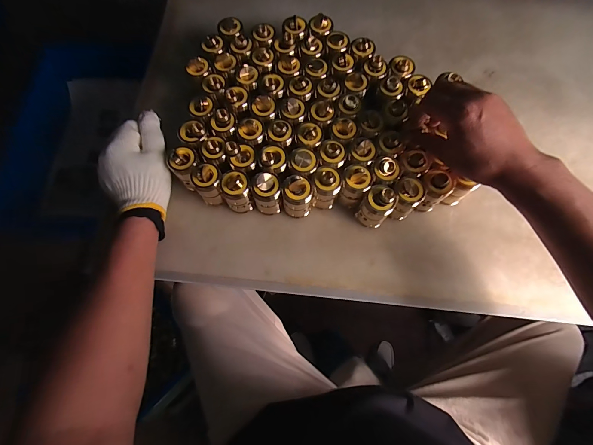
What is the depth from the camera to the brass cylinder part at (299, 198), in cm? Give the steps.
Edge pixels: (297, 175), (297, 218)
Real span across the view ≈ 5.7 cm
Span in pixels = 218 − 175 = 43 px
Focal length ≈ 300 px
Distance from the camera = focal length × real span ÷ span in pixels = 300 × 5.7 ÷ 43 = 39.8 cm
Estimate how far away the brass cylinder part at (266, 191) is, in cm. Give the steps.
Edge pixels: (266, 172), (266, 214)
Real span across the view ≈ 5.6 cm
Span in pixels = 214 − 172 = 42 px
Distance from the camera = focal length × real span ÷ span in pixels = 300 × 5.6 ÷ 42 = 40.0 cm
